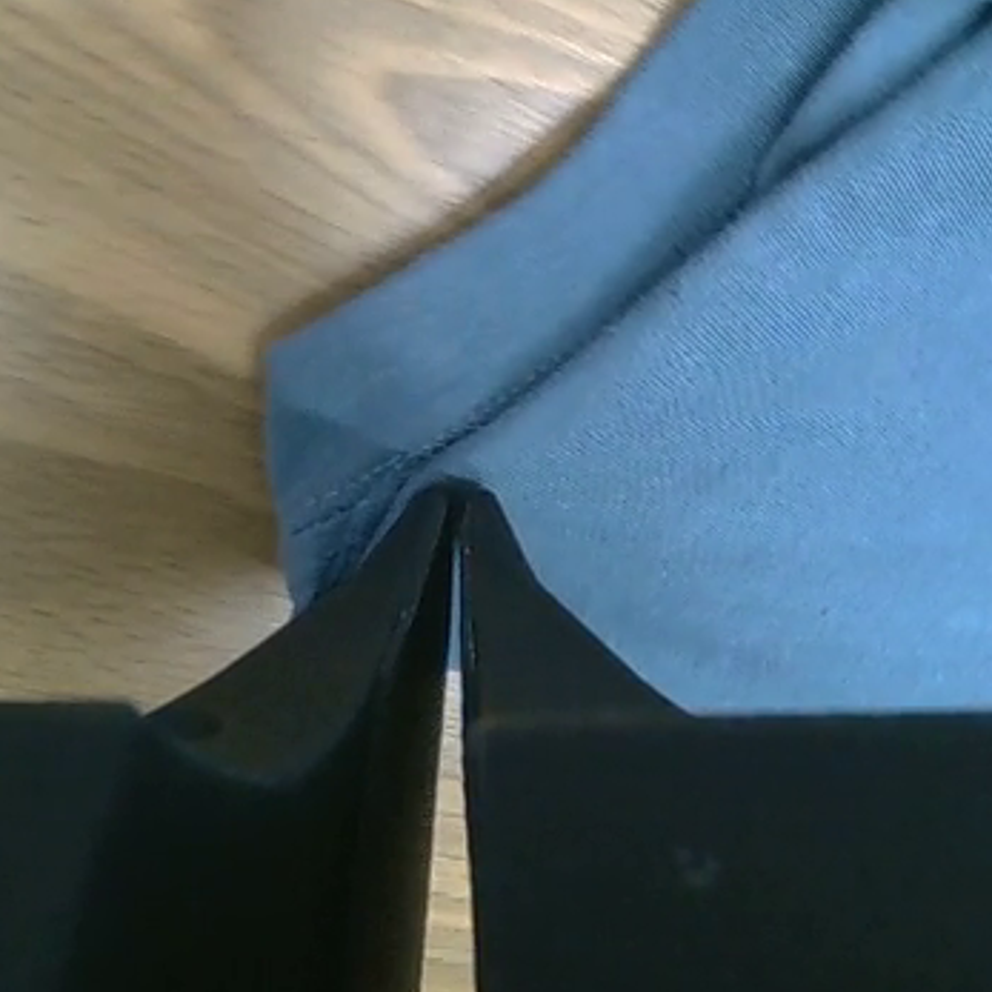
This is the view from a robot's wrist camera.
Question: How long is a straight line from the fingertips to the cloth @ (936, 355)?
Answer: Distance from the fingertips to the cloth @ (936, 355): 3 inches.

